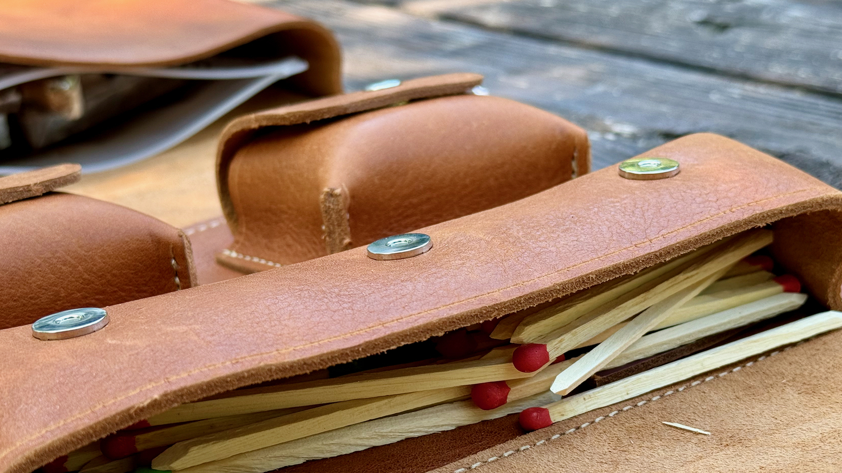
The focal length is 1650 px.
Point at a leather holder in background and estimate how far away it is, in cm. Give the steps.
Position in the image: (383, 166)
Edges: (221, 196), (579, 129)
Size in pixels = sqrt((579 - 221)^2 + (196 - 129)^2) = 364 px
Real size ≈ 6.3 cm
Distance from the camera = focal length * real size / size in pixels = 1650 * 6.3 / 364 = 28.6 cm
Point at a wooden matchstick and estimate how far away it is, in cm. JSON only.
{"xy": [325, 446], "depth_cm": 21.6}
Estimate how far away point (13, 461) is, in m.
0.180
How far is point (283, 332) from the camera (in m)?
0.198
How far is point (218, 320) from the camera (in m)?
0.199
